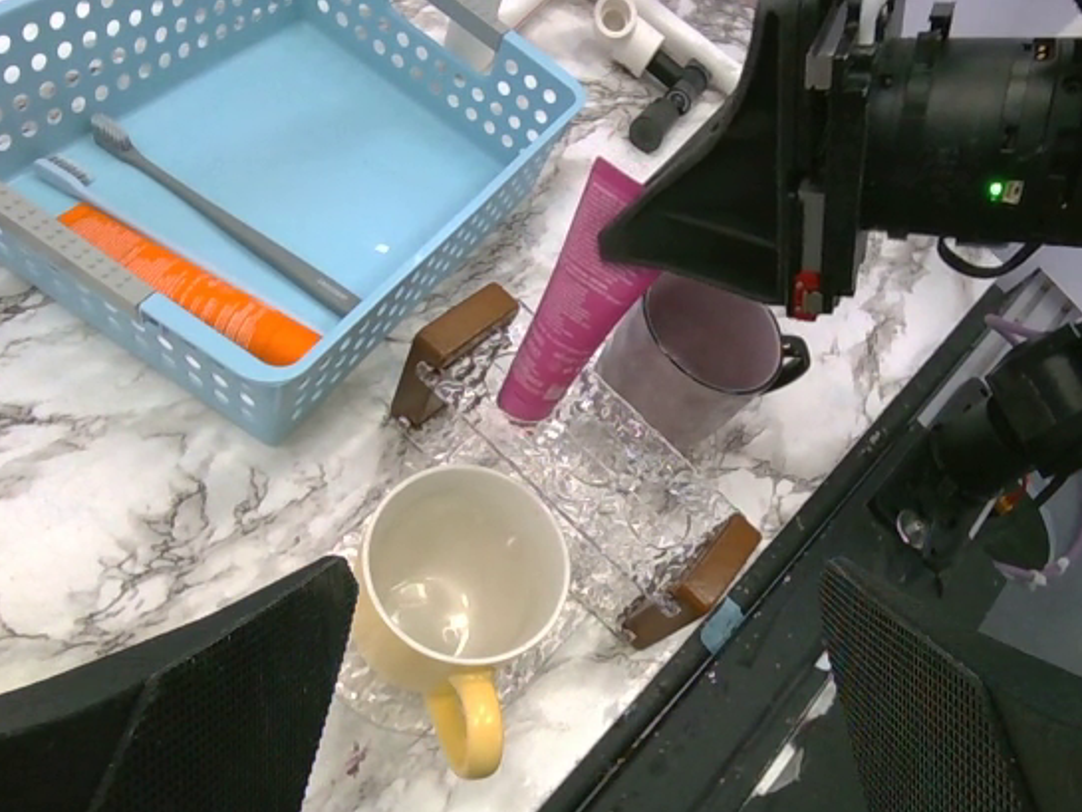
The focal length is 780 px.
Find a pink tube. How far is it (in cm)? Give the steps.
Position in the image: (588, 294)
Opposite edges: (548, 284), (621, 314)
Apparent size = sqrt((621 - 548)^2 + (314 - 284)^2) = 79 px
Real size: about 3.4 cm
Distance = focal length * real size / apparent size = 780 * 3.4 / 79 = 33.6 cm
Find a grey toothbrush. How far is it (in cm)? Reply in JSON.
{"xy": [112, 139], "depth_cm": 41.4}
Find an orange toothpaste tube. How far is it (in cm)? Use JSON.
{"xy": [231, 310], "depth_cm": 38.3}
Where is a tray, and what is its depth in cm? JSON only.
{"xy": [306, 110], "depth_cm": 49.1}
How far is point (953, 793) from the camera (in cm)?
9.2
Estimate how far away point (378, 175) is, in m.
0.491
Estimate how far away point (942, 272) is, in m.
0.722
